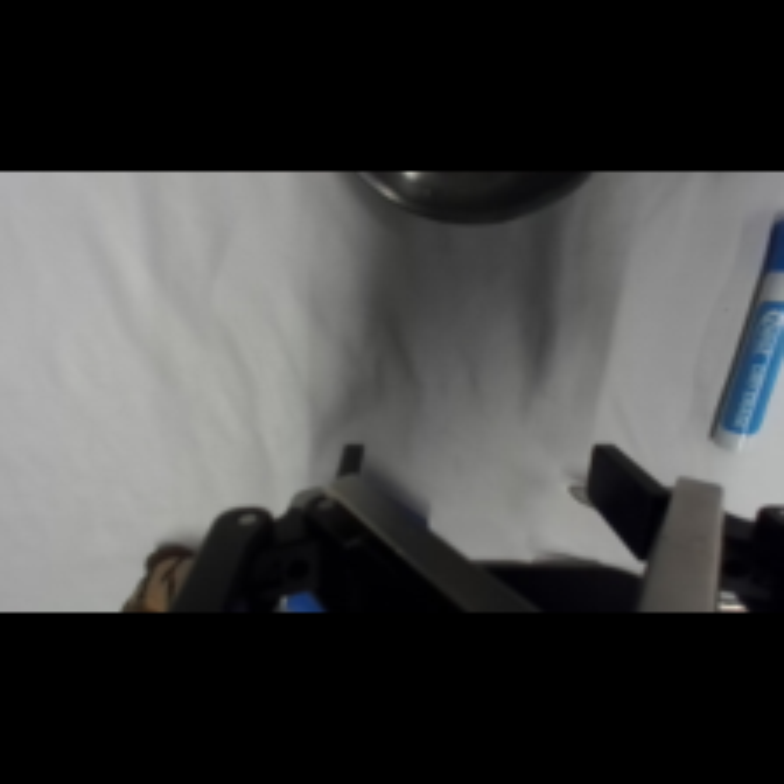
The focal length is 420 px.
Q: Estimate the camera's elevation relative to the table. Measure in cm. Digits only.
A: 22.7
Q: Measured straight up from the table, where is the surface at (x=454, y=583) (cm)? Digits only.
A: 16.4
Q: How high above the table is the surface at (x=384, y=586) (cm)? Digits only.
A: 15.4
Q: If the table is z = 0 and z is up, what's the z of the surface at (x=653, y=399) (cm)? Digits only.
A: 0.0
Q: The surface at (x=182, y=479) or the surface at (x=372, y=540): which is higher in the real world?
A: surface at (x=372, y=540)
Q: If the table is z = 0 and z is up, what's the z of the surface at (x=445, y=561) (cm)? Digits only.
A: 15.8
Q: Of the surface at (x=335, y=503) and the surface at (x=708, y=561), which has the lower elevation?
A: surface at (x=335, y=503)
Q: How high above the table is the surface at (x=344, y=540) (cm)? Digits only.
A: 14.5
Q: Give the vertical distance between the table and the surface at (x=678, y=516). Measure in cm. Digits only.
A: 14.4
